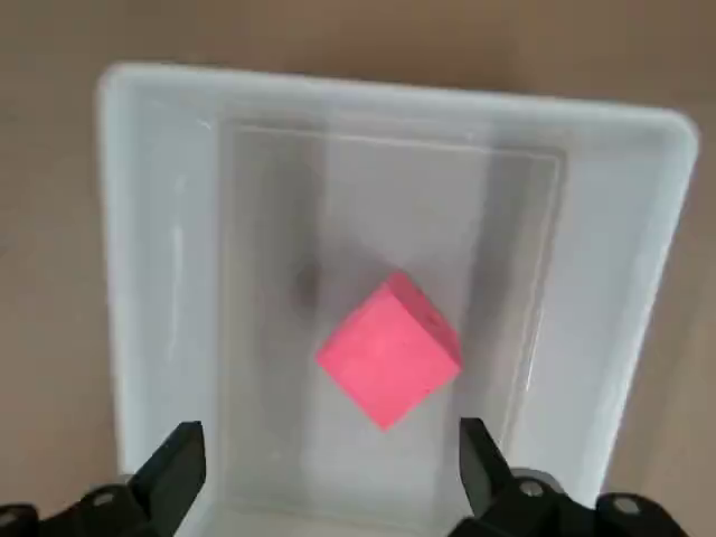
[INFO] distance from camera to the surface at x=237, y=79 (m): 0.17
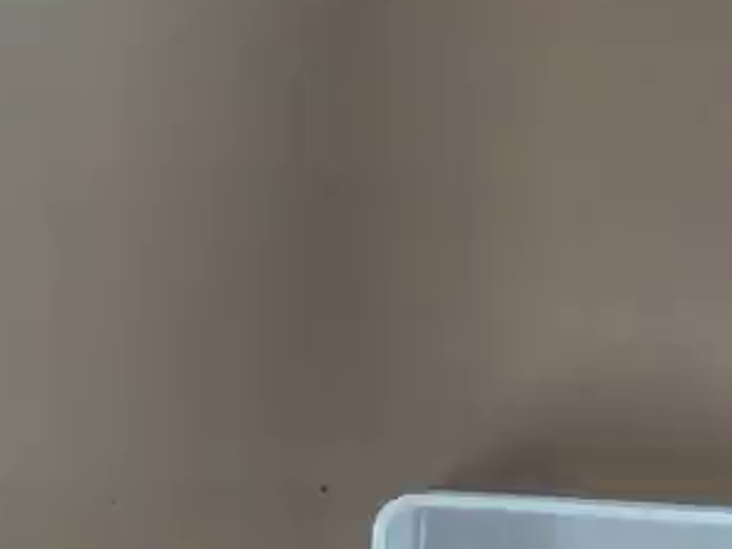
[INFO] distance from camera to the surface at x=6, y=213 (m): 0.49
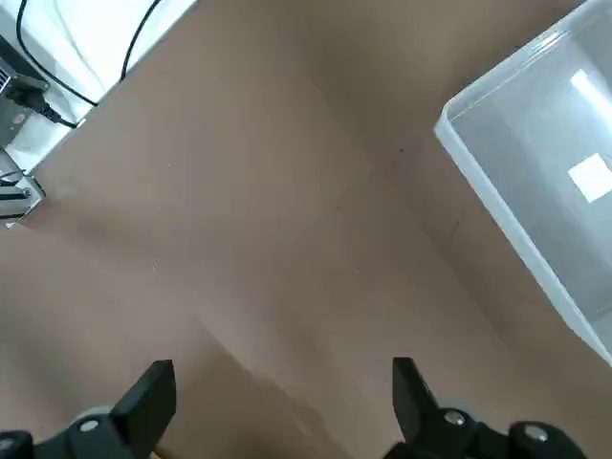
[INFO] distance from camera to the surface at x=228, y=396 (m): 0.53
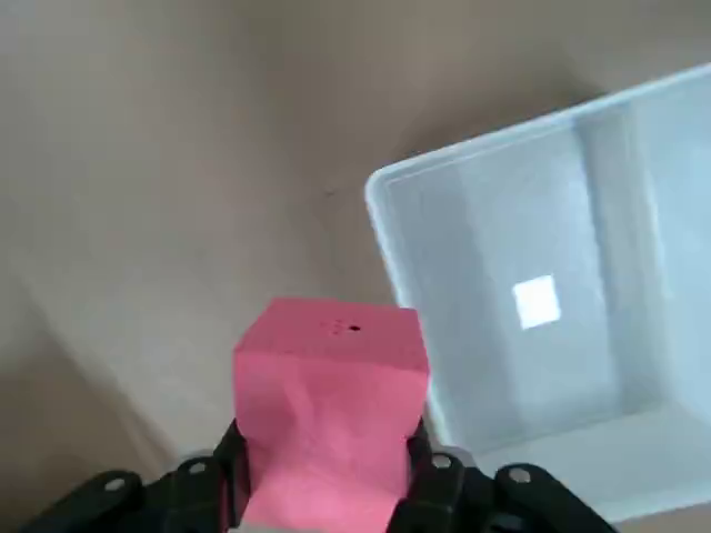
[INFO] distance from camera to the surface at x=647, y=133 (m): 0.35
